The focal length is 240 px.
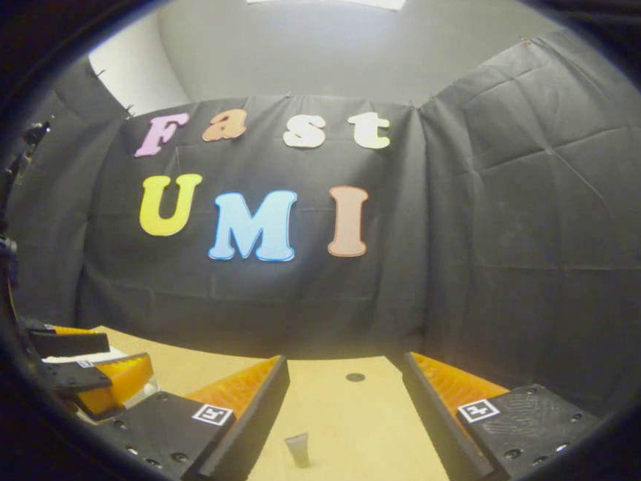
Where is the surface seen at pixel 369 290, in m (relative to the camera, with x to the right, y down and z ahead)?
(0.151, 0.171, 0.718)

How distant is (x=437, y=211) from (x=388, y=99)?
538mm

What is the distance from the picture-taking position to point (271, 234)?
0.69m

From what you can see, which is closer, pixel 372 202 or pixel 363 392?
pixel 363 392

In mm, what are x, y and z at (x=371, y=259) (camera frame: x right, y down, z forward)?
(157, 65, 737)

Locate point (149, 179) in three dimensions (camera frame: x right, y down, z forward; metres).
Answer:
(-0.585, -0.254, 0.649)

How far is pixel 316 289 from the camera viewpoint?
69.4 centimetres

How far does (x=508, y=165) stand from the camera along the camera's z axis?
19.99 inches

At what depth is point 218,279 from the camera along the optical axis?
2.175 feet

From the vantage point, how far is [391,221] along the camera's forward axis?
2.501ft

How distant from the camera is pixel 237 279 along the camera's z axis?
67.0 centimetres

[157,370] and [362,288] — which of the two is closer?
[157,370]

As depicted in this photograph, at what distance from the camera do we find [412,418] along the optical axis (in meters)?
0.30

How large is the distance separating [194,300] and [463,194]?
0.91 meters

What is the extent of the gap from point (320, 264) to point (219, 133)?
60.2 cm

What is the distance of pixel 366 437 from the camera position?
0.26 meters

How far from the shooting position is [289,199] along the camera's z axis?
2.317 feet

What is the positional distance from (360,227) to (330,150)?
0.30m

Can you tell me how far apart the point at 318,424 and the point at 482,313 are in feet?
1.84

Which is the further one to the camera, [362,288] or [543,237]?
[362,288]

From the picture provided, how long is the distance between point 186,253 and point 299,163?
1.515ft
